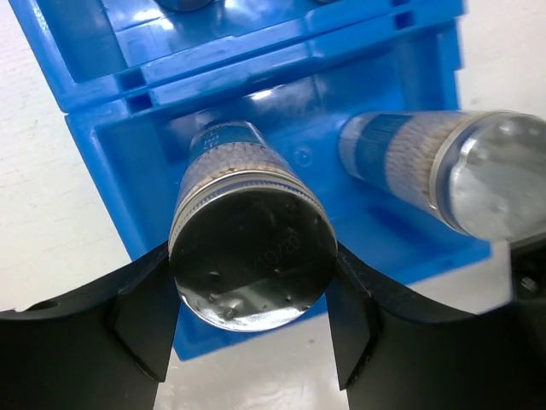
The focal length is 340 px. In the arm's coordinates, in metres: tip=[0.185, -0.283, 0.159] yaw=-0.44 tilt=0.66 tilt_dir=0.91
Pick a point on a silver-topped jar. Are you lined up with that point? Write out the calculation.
Silver-topped jar: pixel (252, 245)
Spot straight below the gripper: (254, 245)
Offset right in the picture ≈ -0.005 m
Offset up in the picture ≈ 0.015 m
Picture right, in the arm's axes = (cos(yaw), sin(yaw)) = (cos(-0.44), sin(-0.44)) = (0.905, -0.426)
Picture up, in the arm's axes = (-sin(yaw), cos(yaw)) = (0.426, 0.905)
Move = offset right × picture right + offset up × picture up = -0.005 × (0.905, -0.426) + 0.015 × (0.426, 0.905) = (0.002, 0.016) m
Target = tip + move = (0.185, -0.283) + (0.002, 0.016) = (0.187, -0.267) m
Distance to move = √(0.002² + 0.016²) = 0.016 m
Lined up (within 0.02 m)? 0.016 < 0.02, so yes
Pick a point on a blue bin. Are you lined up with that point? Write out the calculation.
Blue bin: pixel (412, 51)
Spot straight below the gripper: (254, 245)
Offset right in the picture ≈ 0.133 m
Offset up in the picture ≈ 0.106 m
Picture right, in the arm's axes = (cos(yaw), sin(yaw)) = (cos(-0.44), sin(-0.44)) = (0.905, -0.426)
Picture up, in the arm's axes = (-sin(yaw), cos(yaw)) = (0.426, 0.905)
Move = offset right × picture right + offset up × picture up = 0.133 × (0.905, -0.426) + 0.106 × (0.426, 0.905) = (0.166, 0.039) m
Target = tip + move = (0.185, -0.283) + (0.166, 0.039) = (0.351, -0.244) m
Distance to move = √(0.166² + 0.039²) = 0.171 m
Lined up (within 0.02 m)? 0.171 ≥ 0.02, so no
